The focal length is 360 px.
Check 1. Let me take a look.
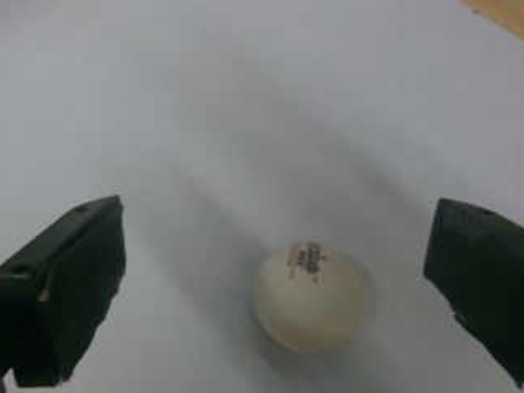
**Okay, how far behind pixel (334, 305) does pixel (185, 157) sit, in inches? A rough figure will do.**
approx. 2 inches

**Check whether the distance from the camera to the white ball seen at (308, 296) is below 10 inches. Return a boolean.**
true

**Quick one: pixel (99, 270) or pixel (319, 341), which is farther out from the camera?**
pixel (319, 341)

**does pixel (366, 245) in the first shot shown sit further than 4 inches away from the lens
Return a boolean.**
true

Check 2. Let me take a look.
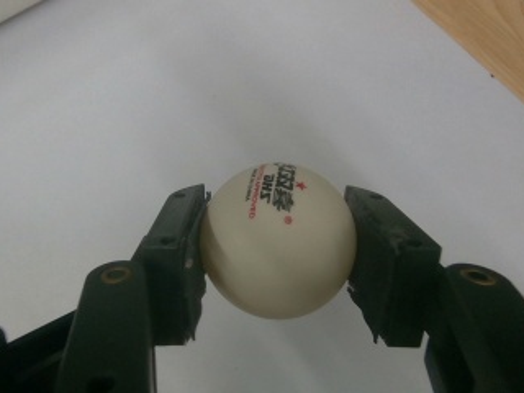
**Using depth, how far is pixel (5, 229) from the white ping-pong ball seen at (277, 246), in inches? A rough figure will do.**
approx. 7 inches

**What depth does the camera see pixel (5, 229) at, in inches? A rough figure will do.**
approx. 7 inches

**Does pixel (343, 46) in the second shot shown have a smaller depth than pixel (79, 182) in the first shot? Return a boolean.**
false

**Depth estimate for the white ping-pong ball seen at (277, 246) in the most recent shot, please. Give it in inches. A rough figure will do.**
approx. 3 inches

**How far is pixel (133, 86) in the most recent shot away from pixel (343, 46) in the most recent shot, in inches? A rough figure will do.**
approx. 5 inches

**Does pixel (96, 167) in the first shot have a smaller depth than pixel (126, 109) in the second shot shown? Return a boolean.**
true

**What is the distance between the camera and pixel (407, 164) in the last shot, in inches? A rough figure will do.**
approx. 9 inches

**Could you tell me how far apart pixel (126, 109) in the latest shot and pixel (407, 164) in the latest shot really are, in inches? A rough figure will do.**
approx. 7 inches

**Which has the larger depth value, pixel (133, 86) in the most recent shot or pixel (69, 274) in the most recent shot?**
pixel (133, 86) in the most recent shot

